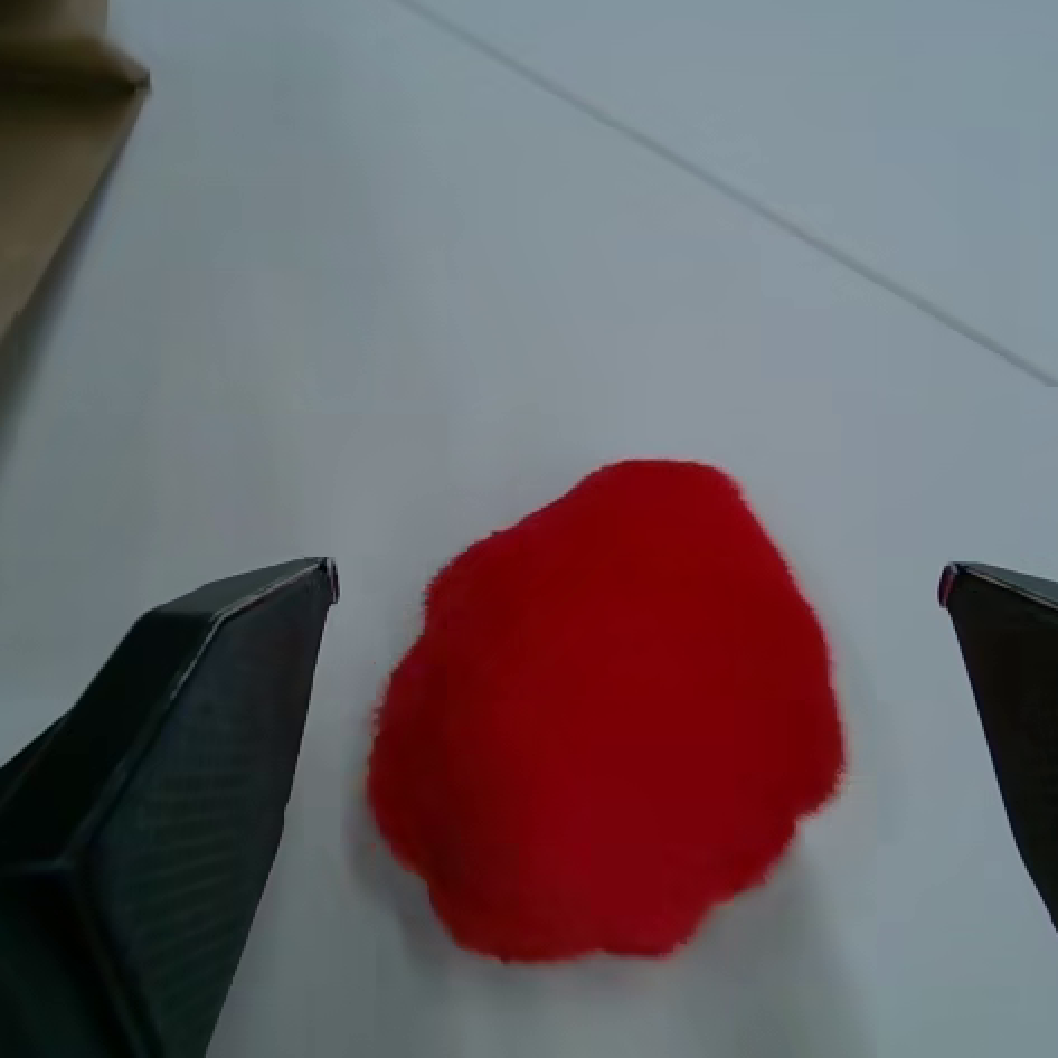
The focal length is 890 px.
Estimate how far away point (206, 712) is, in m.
0.067
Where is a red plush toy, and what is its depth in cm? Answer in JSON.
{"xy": [609, 710], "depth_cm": 10.9}
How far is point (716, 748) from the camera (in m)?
0.112
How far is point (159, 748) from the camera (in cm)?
6.1
